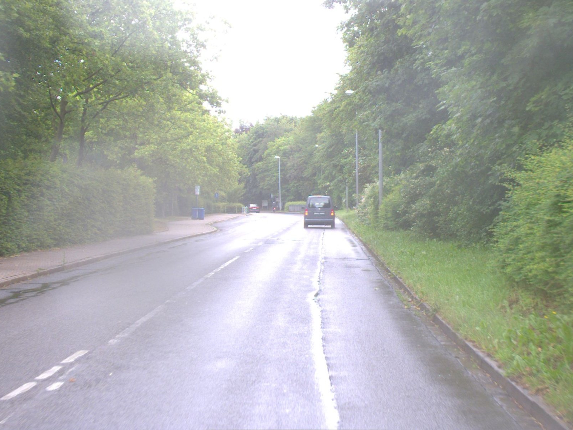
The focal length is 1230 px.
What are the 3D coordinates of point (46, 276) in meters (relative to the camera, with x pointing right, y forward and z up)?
(-4.84, 24.75, -1.23)

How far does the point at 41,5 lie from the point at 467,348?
1592cm

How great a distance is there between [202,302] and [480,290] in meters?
4.05

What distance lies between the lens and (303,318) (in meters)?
15.1

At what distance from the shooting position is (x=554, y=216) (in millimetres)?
12381

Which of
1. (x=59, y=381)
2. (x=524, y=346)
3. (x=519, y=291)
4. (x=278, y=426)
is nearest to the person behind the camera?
(x=278, y=426)

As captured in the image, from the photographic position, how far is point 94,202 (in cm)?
3953

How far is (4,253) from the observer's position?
29478mm

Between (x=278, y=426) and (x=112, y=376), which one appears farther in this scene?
(x=112, y=376)

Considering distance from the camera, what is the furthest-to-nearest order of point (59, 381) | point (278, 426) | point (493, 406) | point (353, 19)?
point (353, 19) > point (59, 381) > point (493, 406) > point (278, 426)

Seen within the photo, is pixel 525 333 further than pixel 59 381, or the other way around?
pixel 525 333

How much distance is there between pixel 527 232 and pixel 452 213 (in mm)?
15257

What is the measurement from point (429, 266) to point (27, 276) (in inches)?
310

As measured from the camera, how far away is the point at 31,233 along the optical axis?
31.9 meters

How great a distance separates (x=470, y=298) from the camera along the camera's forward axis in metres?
14.7

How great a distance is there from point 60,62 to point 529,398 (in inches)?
825

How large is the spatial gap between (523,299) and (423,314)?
65.6 inches

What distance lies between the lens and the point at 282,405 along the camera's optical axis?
8.86 metres

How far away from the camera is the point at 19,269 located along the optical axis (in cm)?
2523

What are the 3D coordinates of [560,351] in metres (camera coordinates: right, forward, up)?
(2.33, 10.42, -1.15)

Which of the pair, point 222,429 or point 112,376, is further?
point 112,376

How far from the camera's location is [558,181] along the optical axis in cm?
1446

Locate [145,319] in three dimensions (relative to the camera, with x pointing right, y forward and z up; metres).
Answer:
(-1.72, 15.02, -1.27)
